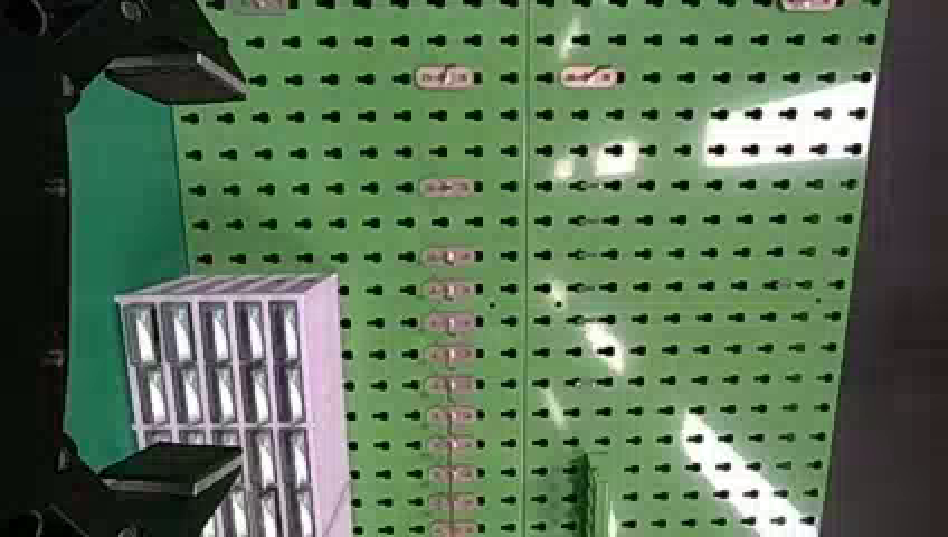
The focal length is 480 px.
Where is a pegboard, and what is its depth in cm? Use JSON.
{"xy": [653, 224], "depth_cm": 70.7}
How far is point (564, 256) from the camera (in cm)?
71.3
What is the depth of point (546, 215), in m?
0.716
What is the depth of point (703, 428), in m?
0.764
